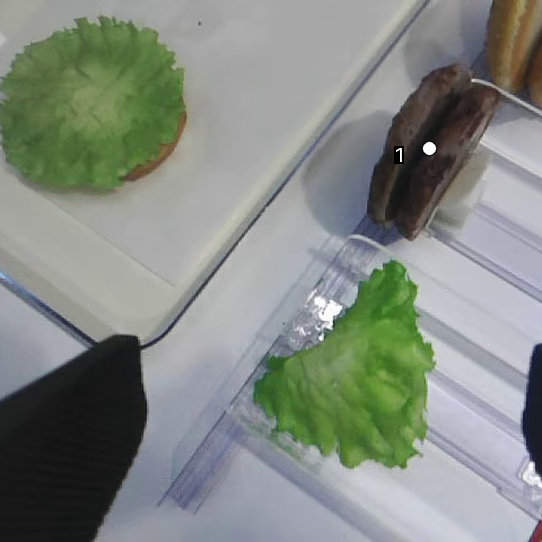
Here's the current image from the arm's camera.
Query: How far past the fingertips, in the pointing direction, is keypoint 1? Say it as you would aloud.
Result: six inches
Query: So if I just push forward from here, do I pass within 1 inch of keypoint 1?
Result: no
